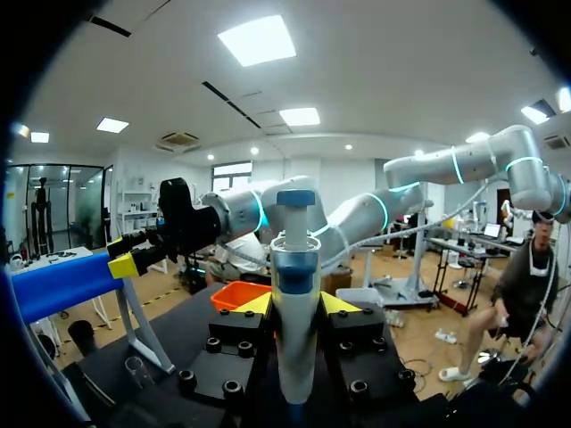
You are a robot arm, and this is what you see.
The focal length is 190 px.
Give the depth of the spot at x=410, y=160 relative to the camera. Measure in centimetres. 43.7 centimetres
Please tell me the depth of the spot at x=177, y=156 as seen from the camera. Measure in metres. 4.232 metres
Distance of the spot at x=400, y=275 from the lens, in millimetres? 2848 millimetres
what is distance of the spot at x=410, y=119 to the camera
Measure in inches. 94.0 inches
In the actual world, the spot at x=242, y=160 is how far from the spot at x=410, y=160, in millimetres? 5688 millimetres
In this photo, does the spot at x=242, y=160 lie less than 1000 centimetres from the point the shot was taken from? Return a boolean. true
